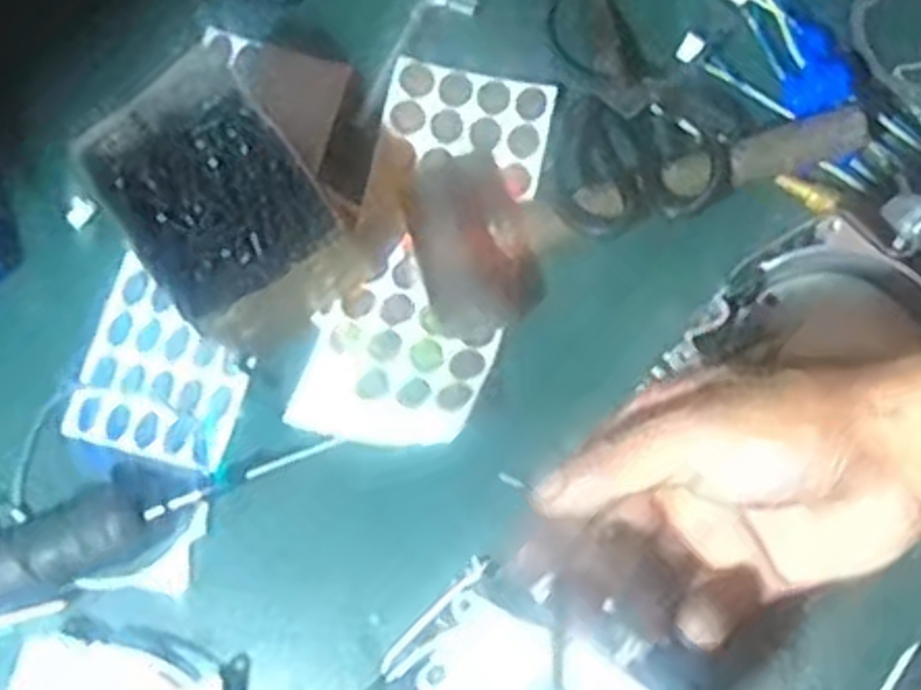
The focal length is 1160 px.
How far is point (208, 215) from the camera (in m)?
0.62
